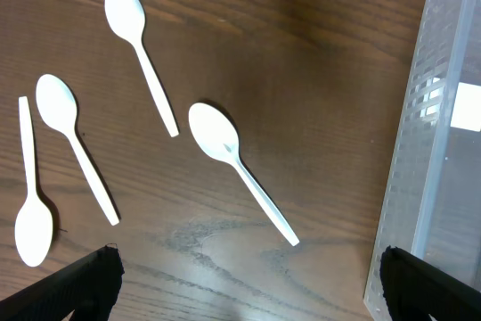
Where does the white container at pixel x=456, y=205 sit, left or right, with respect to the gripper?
Right.
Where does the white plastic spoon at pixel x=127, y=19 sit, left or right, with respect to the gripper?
Left.
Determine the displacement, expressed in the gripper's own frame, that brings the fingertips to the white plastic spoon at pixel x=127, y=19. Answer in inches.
4.8 inches to the left / 2.9 inches up / 10.0 inches forward.
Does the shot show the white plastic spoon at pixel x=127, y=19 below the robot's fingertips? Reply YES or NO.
NO.
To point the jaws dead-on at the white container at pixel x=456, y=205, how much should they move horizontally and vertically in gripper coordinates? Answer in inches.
8.1 inches to the right / 3.6 inches down.
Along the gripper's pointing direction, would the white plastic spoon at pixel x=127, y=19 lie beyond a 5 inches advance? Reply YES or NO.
YES.
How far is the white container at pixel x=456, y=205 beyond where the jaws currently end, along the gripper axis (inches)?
6.5 inches.
